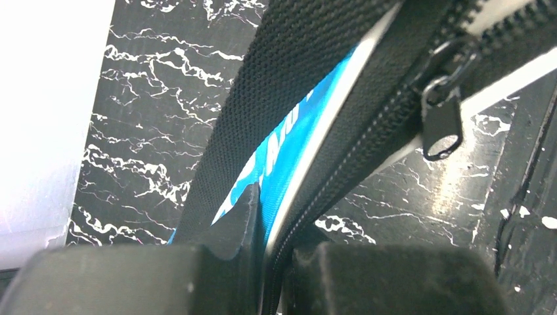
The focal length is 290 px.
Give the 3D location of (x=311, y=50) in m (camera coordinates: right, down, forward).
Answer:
(0.009, -0.027, 0.070)

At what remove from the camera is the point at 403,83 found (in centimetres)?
6.8

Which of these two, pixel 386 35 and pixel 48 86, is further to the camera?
pixel 48 86

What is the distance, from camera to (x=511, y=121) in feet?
1.15

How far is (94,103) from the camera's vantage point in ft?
1.91

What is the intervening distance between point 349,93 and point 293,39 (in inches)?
0.75

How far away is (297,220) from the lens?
0.09 metres

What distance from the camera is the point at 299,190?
81 mm

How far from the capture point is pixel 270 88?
0.255 feet

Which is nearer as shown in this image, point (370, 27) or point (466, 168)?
point (370, 27)

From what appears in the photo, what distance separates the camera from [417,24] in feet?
0.21

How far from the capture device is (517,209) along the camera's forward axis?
0.35 metres

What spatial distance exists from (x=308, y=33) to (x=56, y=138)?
0.64 meters

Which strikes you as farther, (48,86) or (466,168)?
(48,86)

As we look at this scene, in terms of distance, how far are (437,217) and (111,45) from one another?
2.148 ft

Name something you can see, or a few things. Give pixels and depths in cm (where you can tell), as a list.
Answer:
- blue fabric (289, 138)
- black strap (263, 98): 8.0 cm

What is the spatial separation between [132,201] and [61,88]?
0.25 m

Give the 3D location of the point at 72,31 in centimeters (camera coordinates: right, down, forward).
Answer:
(-36.9, -23.8, 51.8)
